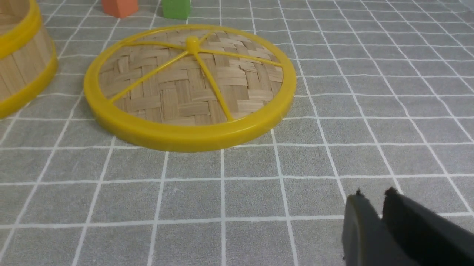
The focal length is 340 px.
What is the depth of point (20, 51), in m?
0.320
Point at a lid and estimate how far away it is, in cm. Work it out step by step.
Position in the image: (189, 86)
Edges: (86, 97), (296, 78)
Apparent size = √((296 − 86)² + (97 − 78)²) = 211 px
Physical size ≈ 21.2 cm
Distance = focal length × physical size ÷ apparent size = 340 × 21.2 ÷ 211 = 34.2 cm
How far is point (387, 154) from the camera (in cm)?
30.9
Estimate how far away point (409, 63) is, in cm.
42.9
